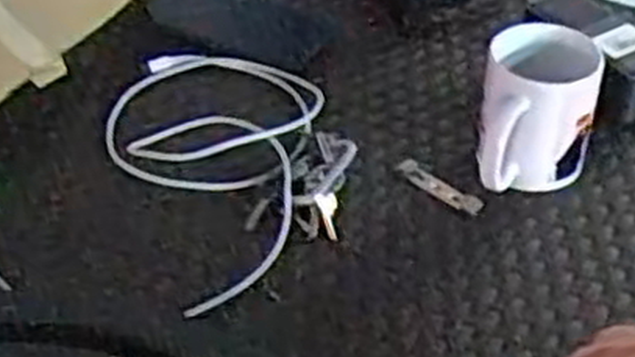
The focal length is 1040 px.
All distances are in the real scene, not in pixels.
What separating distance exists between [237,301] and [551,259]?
0.221 metres

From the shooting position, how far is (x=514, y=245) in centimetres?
73.3

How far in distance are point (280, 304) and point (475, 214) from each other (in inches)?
6.74

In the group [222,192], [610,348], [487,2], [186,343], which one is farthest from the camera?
[487,2]

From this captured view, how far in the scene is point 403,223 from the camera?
2.448 ft

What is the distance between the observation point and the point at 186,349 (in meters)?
0.634

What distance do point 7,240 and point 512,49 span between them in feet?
1.245

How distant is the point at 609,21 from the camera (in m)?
0.848

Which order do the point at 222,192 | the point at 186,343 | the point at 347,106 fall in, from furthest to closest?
the point at 347,106, the point at 222,192, the point at 186,343

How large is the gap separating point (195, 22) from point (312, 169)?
20.0 centimetres

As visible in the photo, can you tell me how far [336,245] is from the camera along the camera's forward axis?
2.351 feet

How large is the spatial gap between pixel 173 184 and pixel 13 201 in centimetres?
11.2

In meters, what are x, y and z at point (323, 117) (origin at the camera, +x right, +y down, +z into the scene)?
(0.005, -0.047, 0.805)

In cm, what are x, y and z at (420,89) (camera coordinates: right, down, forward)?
(8.4, -7.2, 84.7)

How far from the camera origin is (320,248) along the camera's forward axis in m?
0.715

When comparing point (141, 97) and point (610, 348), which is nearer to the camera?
point (610, 348)

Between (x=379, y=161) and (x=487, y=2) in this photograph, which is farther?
(x=487, y=2)

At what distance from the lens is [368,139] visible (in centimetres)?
79.8

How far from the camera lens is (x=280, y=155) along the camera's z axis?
0.763 metres

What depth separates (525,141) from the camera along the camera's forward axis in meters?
0.734

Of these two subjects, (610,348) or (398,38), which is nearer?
(610,348)

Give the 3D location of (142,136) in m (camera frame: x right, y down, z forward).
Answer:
(-0.133, -0.032, 0.793)
